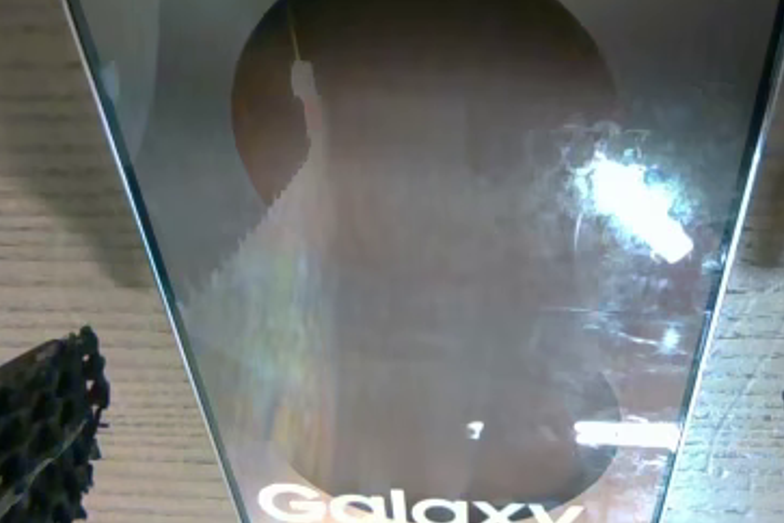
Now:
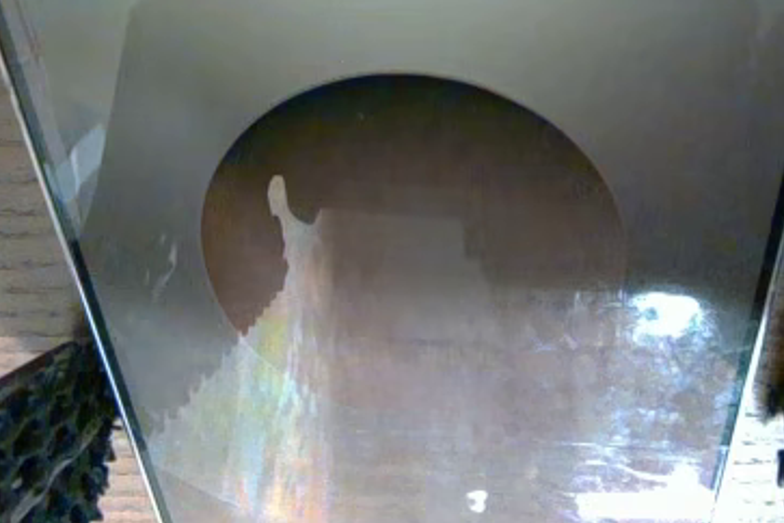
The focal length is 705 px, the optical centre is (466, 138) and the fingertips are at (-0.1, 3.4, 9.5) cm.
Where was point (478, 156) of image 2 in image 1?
[487, 34]
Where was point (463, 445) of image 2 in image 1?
[468, 311]
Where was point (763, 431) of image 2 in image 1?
[747, 304]
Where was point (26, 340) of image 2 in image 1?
[66, 219]
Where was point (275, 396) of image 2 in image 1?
[297, 264]
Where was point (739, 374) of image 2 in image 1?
[724, 244]
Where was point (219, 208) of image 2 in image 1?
[247, 84]
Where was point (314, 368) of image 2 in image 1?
[332, 239]
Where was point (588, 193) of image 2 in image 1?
[588, 70]
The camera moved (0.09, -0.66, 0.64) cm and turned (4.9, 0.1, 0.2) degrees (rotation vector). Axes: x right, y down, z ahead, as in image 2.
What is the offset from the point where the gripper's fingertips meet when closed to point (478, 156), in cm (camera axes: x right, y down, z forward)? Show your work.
Same point in image 1: (487, 34)
Lens distortion: small
With the camera's turn undone = (487, 34) rotated by (-4.9, -0.1, -0.2) degrees = (485, 95)
Shift in y = 95 - 156 = -61 px
Pixels from centre = 95 - 138 = -43 px
Depth = (focal length * move down - pixels from centre * move ahead) / shift = (705 * (-0.66) - (-43) * 0.64) / (-61) = (-465.3 - (-27.52)) / (-61) = -437.78 / (-61) = 7.2 cm
Right of the camera = (x - centre x) * depth / focal length = (478 - 466) * 7.2 / 705 = 0.1 cm
Down from the camera = (y - centre y) * depth / focal length = (156 - 138) * 7.2 / 705 = 0.2 cm
Offset = (right, down, depth) - fingertips = (0.1, 0.2, 7.2) - (-0.1, 3.4, 9.5) = (0.2, -3.2, -2.3) cm
Would closing now pinch that exact spot? no
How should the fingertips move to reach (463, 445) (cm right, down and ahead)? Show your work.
Same point in image 1: (468, 311)
Lens distortion: small
With the camera's turn undone = (468, 311) rotated by (-4.9, -0.1, -0.2) degrees = (468, 376)
Shift in y = 376 - 445 = -69 px
Pixels from centre = 376 - 138 = 238 px
Depth = (focal length * move down - pixels from centre * move ahead) / shift = (705 * (-0.66) - 238 * 0.64) / (-69) = (-465.3 - 152.32) / (-69) = -617.62 / (-69) = 9.0 cm
Right of the camera = (x - centre x) * depth / focal length = (463 - 466) * 9.0 / 705 = 0.0 cm
Down from the camera = (y - centre y) * depth / focal length = (445 - 138) * 9.0 / 705 = 3.9 cm
Offset = (right, down, depth) - fingertips = (0.0, 3.9, 9.0) - (-0.1, 3.4, 9.5) = (0.1, 0.5, -0.5) cm
Would closing now pinch that exact spot? yes
